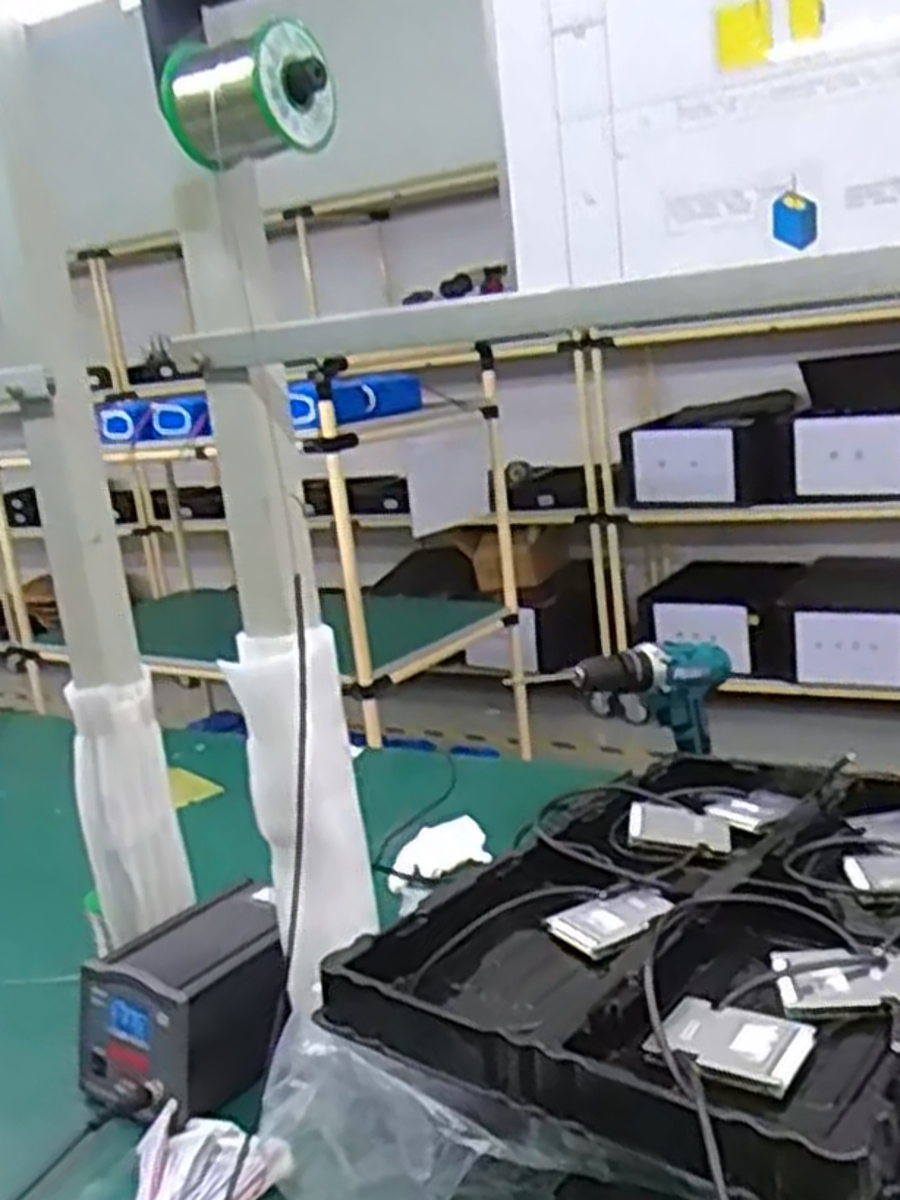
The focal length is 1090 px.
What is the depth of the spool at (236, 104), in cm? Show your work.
Edges: (164, 118), (332, 77)
Real size ≈ 10.3 cm
Apparent size = √((332 - 164)² + (118 - 77)²) = 173 px
Depth = focal length · real size / apparent size = 1090 · 10.3 / 173 = 64.9 cm
